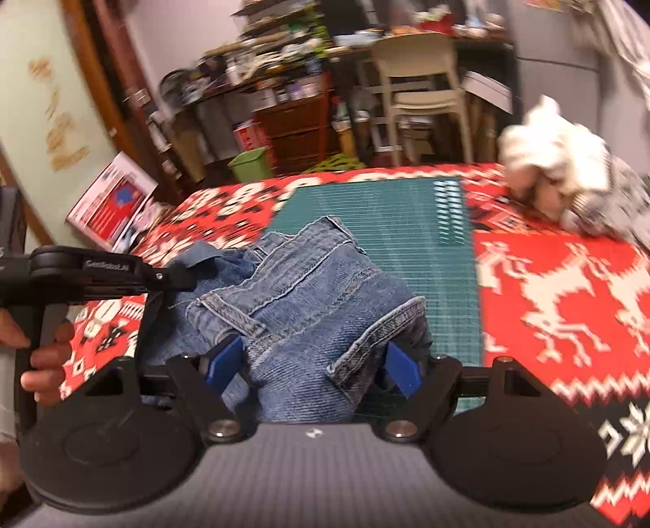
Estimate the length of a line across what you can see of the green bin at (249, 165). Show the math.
Actual size ~ 23.7 cm
Opposite edges: (232, 171), (267, 162)
Size in pixels = sqrt((267 - 232)**2 + (171 - 162)**2) = 36 px
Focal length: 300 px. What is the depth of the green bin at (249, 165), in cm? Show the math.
Distance from the camera = focal length * actual size / size in pixels = 300 * 23.7 / 36 = 197.5 cm
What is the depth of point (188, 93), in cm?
193.3
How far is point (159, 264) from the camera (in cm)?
49.1
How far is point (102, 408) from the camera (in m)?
0.052
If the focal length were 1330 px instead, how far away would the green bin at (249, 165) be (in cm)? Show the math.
Distance from the camera = focal length * actual size / size in pixels = 1330 * 23.7 / 36 = 875.6 cm
